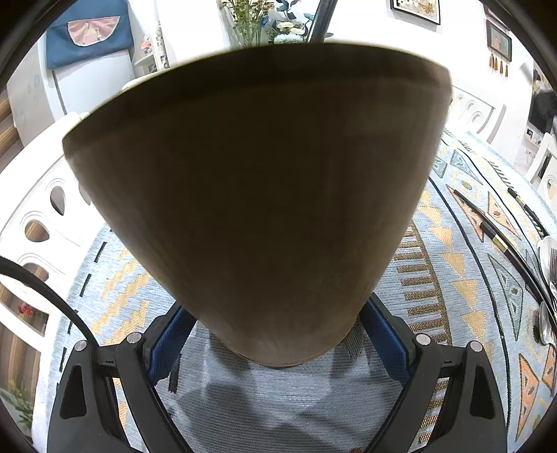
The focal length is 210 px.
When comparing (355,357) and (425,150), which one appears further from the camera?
(355,357)

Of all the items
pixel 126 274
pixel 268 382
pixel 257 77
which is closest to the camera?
pixel 257 77

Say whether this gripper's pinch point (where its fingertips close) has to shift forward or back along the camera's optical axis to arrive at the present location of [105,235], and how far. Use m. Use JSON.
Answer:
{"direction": "forward", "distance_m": 0.053}

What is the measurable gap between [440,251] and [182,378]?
20.4 centimetres

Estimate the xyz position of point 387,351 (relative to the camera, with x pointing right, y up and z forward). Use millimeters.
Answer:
(50, -53, 75)

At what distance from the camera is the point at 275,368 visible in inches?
3.96

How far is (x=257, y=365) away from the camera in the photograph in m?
0.102

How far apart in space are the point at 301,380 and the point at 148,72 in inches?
50.11

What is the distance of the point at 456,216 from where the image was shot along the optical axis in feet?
0.510

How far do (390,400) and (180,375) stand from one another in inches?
4.74

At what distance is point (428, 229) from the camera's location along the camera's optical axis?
150 millimetres

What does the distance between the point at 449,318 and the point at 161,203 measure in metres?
0.164

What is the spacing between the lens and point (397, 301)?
0.382 ft

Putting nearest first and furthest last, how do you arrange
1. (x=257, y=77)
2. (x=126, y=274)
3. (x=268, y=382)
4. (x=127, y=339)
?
1. (x=257, y=77)
2. (x=127, y=339)
3. (x=268, y=382)
4. (x=126, y=274)

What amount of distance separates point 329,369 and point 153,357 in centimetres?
8.8

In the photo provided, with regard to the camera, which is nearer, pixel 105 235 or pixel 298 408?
pixel 298 408

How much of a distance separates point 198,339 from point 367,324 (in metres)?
0.098

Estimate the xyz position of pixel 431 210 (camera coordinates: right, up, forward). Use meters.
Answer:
(0.149, 0.021, 0.164)

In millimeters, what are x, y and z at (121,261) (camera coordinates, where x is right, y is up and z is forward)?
(-143, -27, 160)

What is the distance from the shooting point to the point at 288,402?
0.086 m

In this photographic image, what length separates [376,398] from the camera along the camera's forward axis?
80 millimetres

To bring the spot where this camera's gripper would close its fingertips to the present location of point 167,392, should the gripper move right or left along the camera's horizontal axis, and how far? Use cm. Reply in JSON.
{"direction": "left", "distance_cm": 6.4}

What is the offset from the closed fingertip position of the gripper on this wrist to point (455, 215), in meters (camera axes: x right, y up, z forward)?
(0.179, 0.051, 0.026)

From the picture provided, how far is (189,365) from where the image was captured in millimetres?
102

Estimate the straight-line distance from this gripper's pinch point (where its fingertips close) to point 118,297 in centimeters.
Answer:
12.9

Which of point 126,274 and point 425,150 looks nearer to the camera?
point 425,150

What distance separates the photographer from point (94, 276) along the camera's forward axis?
15.0cm
